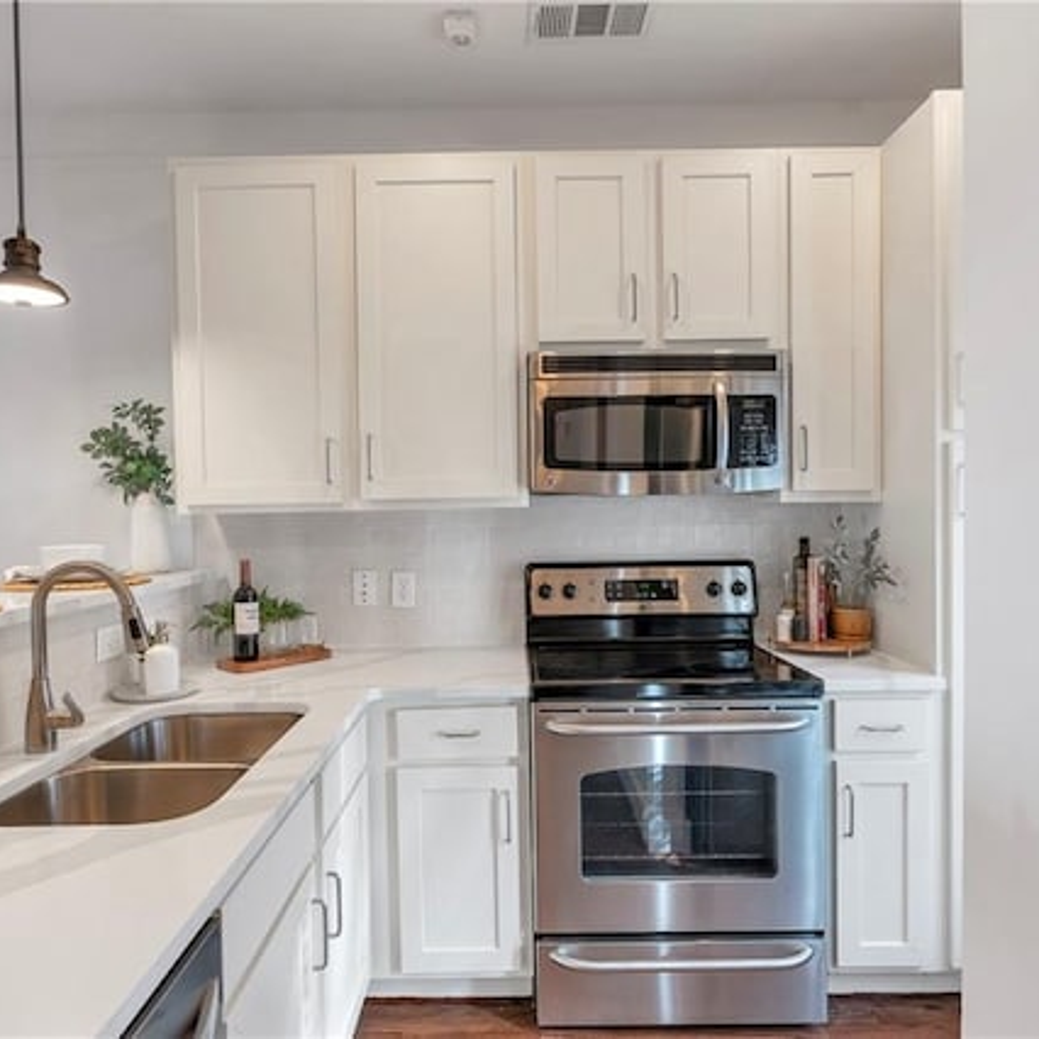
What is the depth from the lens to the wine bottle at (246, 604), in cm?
239.8
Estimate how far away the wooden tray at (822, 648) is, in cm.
236.7
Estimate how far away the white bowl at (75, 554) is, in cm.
205.5
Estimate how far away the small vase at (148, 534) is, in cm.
249.4
